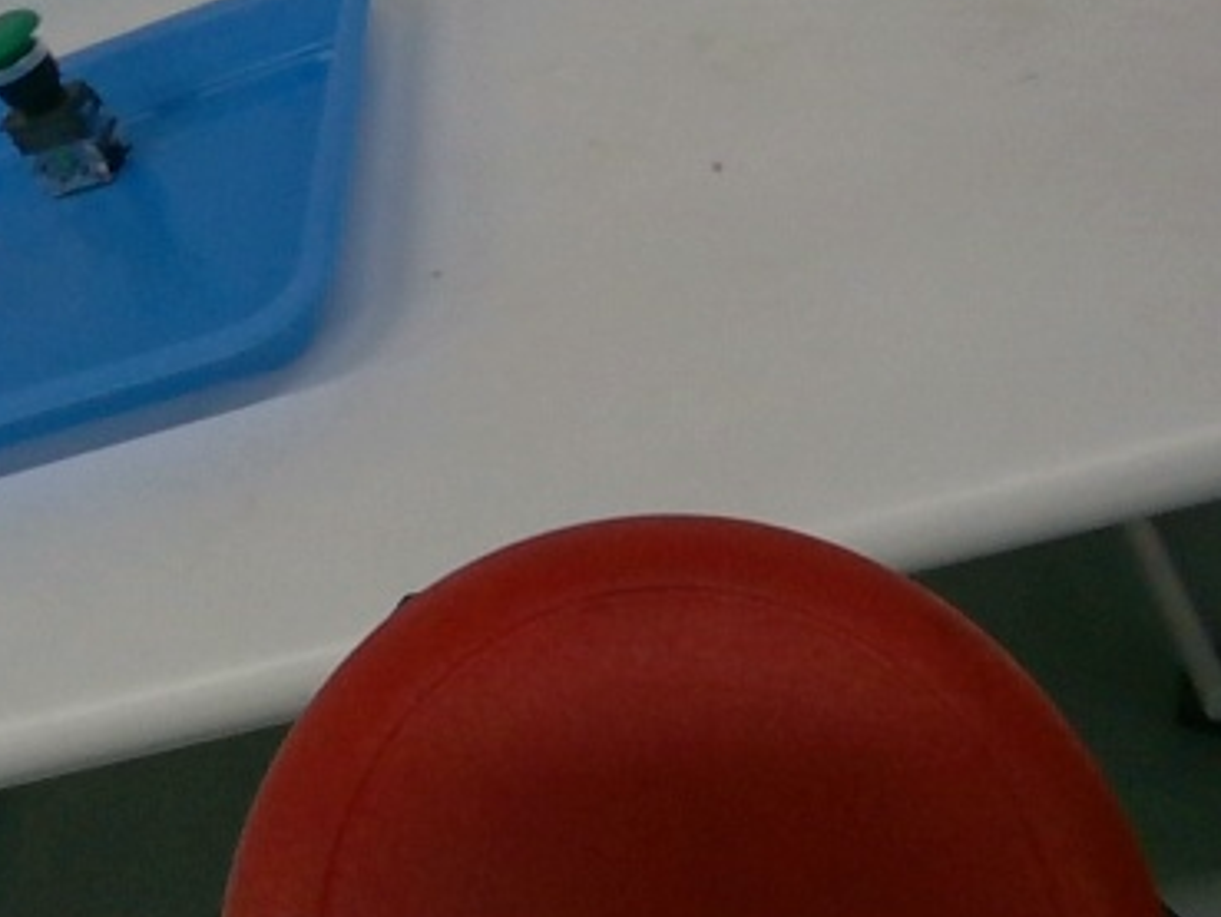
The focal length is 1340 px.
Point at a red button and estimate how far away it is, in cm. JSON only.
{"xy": [699, 832], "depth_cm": 6.6}
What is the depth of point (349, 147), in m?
0.484
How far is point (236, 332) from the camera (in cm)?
42.2
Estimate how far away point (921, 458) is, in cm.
33.4
